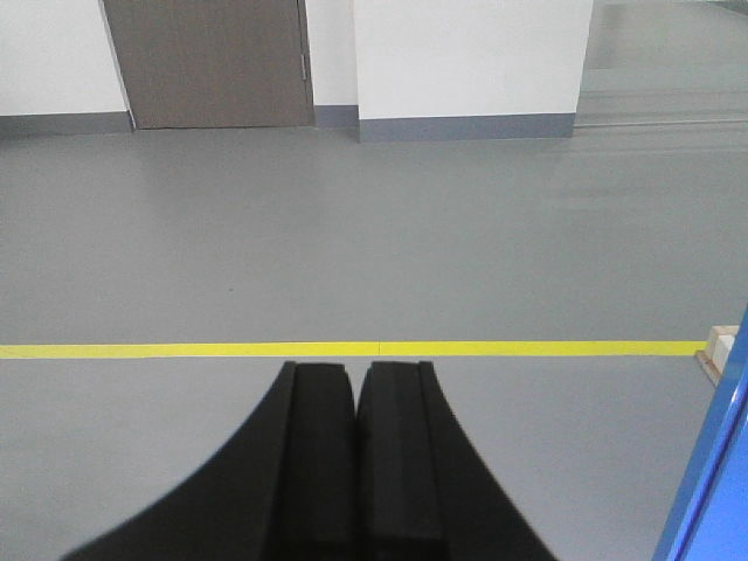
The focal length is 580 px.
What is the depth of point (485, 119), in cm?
254.7
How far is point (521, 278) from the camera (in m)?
1.671
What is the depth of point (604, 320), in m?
1.498
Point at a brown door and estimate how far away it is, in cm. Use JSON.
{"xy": [212, 66], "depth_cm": 273.1}
